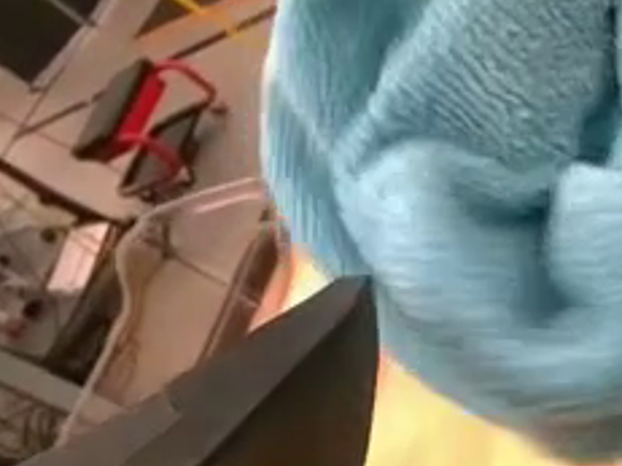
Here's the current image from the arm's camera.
I'm wondering how far the surface at (168, 122) is from the surface at (340, 9). [mm]
Around 3054mm
what is distance of the surface at (302, 14) to the camera
[mm]
Around 112mm
Find the depth of the surface at (168, 122). [mm]
Around 3109mm
